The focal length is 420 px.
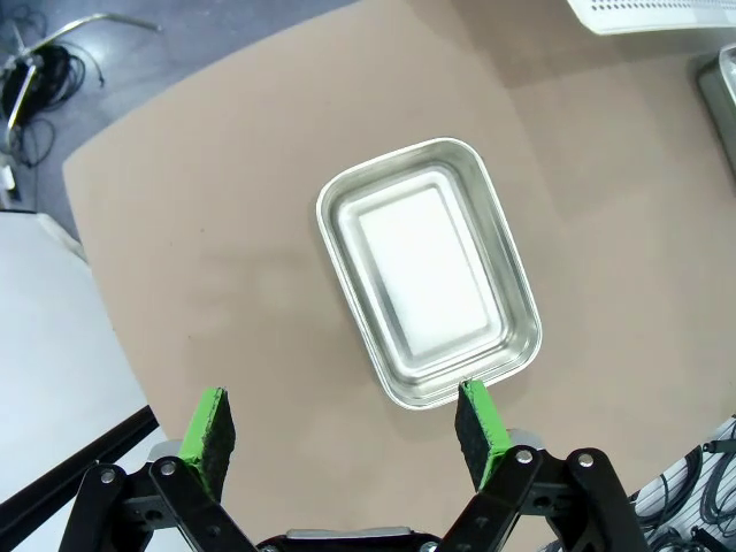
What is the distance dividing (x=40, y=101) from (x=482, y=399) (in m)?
1.921

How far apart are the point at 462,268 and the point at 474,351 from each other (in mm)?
73

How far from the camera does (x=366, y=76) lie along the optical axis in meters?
0.339

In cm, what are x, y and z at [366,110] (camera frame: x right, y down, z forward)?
(-0.2, -14.8, 34.1)

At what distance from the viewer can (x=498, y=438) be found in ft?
0.346

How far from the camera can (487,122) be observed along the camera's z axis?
34.1cm

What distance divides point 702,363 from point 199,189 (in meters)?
0.555

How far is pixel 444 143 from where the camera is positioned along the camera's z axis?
29.6 cm

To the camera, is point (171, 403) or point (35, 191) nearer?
point (171, 403)

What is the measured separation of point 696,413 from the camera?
36.1 cm

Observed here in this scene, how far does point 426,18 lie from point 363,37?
6.2cm

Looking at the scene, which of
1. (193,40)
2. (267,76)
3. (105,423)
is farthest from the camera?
(193,40)

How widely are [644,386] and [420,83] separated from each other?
1.224ft

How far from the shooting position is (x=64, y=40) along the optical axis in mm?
1191

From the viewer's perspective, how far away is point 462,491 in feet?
1.201

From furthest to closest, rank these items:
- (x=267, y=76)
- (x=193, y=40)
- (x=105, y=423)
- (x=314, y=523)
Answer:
(x=193, y=40) > (x=105, y=423) > (x=314, y=523) > (x=267, y=76)

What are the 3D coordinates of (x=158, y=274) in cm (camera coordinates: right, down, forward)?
(-19.4, -0.7, 35.2)

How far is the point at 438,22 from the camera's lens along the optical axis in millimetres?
334

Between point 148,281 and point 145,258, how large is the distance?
22 mm

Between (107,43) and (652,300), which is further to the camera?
(107,43)

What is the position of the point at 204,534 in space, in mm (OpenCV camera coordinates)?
(-34, 52, 70)

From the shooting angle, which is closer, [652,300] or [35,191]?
[652,300]

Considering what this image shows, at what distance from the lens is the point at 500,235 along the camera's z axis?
30.5 cm
